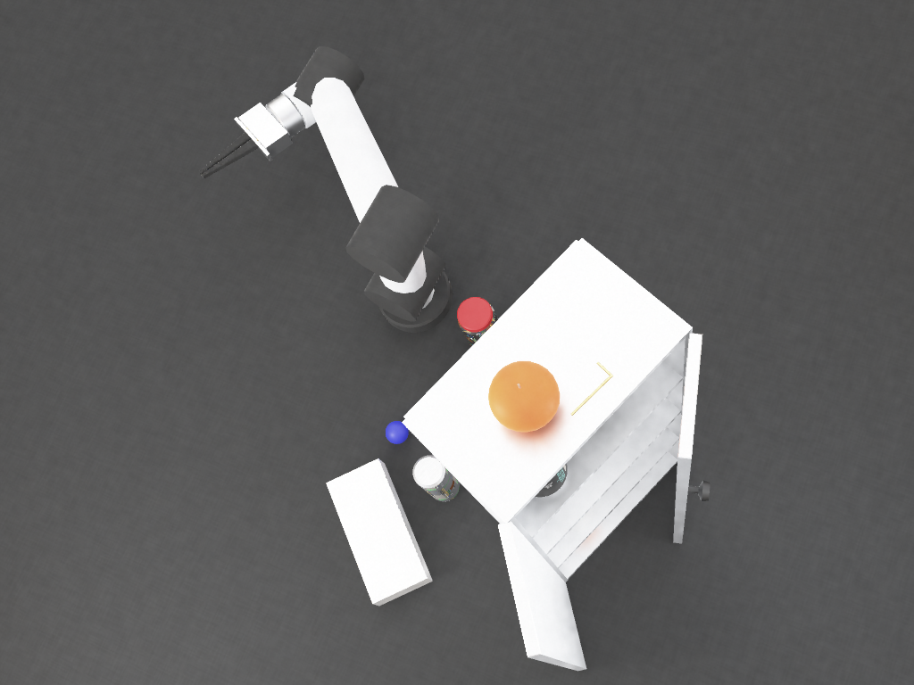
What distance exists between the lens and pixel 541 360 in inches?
45.21

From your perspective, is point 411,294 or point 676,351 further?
point 411,294

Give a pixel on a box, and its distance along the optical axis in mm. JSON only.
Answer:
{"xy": [378, 532], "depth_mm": 1751}

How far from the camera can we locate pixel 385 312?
1.885m

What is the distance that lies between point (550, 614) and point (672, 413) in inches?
13.14

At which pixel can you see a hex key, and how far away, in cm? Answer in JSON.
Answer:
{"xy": [596, 390], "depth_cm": 112.4}

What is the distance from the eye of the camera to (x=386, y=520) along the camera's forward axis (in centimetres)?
175.5

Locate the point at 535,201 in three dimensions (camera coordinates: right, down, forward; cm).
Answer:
(14.3, -25.9, 193.8)

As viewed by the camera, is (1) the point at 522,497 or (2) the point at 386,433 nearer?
(1) the point at 522,497

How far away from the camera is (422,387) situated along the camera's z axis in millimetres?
1865

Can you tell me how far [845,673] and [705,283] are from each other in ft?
2.184

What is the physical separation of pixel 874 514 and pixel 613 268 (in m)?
0.776

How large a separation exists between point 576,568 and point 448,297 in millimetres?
519

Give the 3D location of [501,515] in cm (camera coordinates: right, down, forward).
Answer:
(4.6, 18.0, 110.3)

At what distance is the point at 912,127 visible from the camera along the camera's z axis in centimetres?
184.8

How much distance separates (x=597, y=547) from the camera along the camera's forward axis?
1.718m

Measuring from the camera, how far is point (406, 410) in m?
1.857

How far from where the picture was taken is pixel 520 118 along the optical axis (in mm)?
1997

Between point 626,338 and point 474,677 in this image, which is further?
point 474,677
